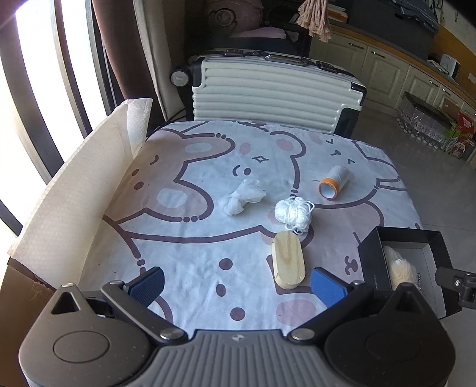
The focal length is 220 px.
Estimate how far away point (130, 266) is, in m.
0.335
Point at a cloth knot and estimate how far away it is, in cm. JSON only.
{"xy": [241, 198], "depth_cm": 38.4}
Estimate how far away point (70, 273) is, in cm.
29.5
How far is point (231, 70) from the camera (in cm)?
46.9
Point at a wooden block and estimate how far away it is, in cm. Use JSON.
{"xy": [288, 260], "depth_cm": 32.6}
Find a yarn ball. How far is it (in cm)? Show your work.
Pixel: (294, 212)
Edge pixels: (279, 201), (310, 224)
Size in the image = sqrt((310 - 279)^2 + (224 - 201)^2) = 39 px
Physical size: about 6.7 cm
Depth = focal length * physical size / size in the image = 220 * 6.7 / 39 = 37.8 cm
